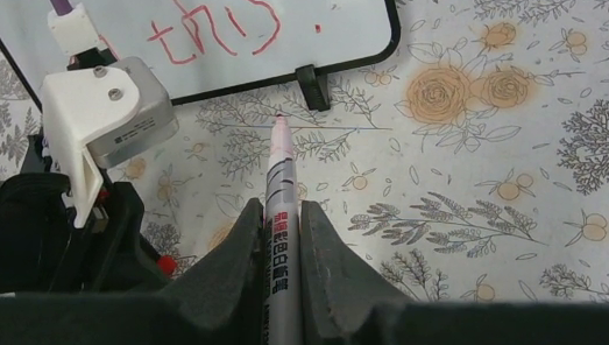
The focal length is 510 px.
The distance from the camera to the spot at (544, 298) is 0.275m.
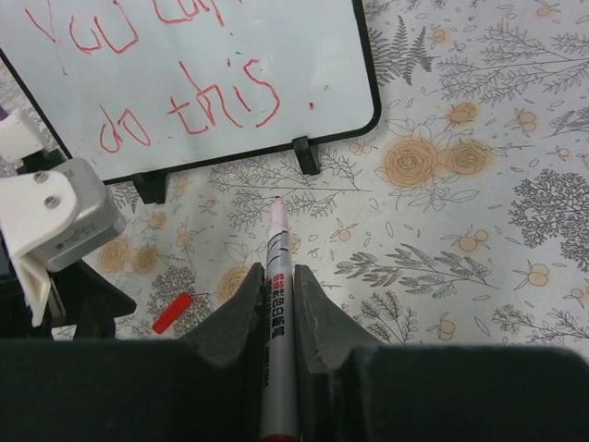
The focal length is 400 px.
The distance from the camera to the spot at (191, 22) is 0.282m.
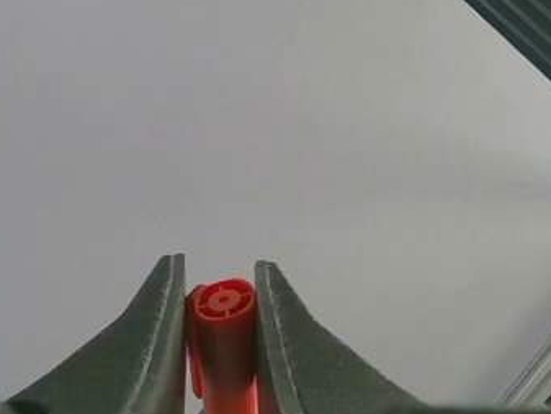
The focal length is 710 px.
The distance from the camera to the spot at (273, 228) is 0.837m.
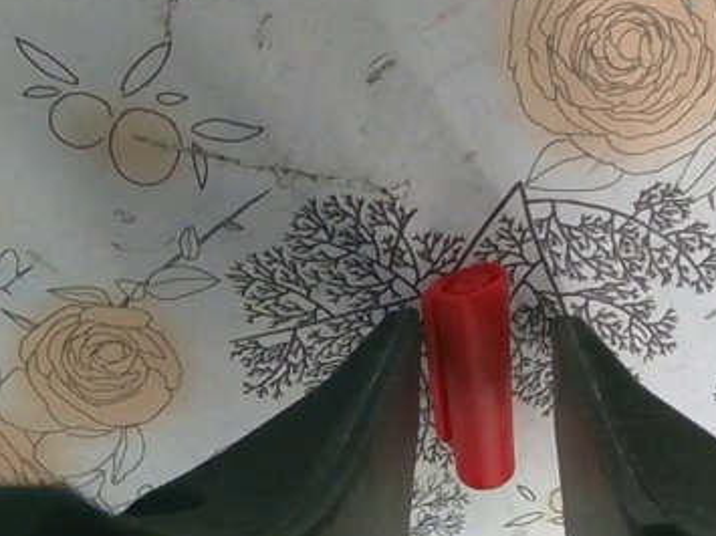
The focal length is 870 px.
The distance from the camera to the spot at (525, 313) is 0.150m.
